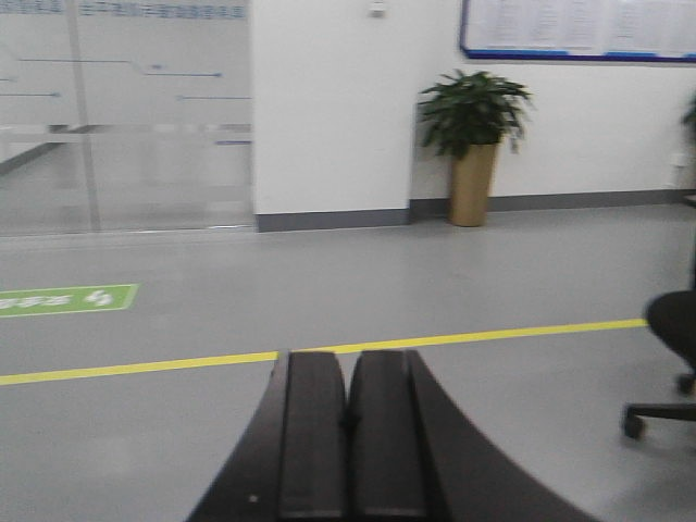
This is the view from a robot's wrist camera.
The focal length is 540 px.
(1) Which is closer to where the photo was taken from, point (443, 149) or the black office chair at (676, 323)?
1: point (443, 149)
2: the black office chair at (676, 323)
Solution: 2
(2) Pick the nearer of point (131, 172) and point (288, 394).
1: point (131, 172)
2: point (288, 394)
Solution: 2
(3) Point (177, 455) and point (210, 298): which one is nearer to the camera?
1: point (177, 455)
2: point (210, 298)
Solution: 1
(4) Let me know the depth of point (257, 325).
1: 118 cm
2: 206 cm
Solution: 2
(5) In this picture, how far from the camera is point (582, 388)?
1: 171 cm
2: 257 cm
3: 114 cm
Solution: 1
